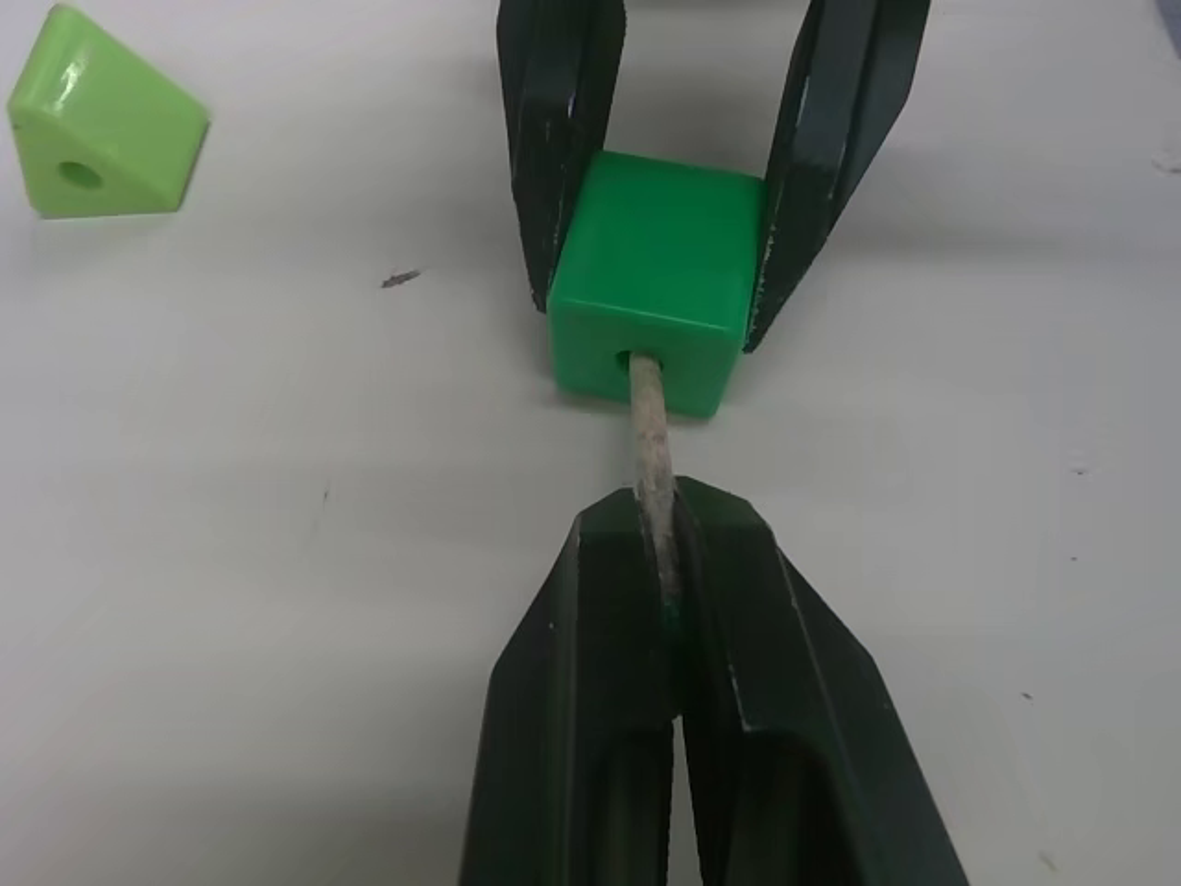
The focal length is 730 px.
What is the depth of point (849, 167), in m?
0.106
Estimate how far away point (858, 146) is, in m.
0.106
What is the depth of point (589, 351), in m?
0.115
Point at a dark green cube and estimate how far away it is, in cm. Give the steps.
Location: (659, 274)
Endpoints: (557, 269), (749, 300)
Size in the image = √((749 - 557)² + (300 - 269)²) = 194 px
Real size ≈ 2.9 cm
Distance = focal length × real size / size in the image = 730 × 2.9 / 194 = 10.9 cm
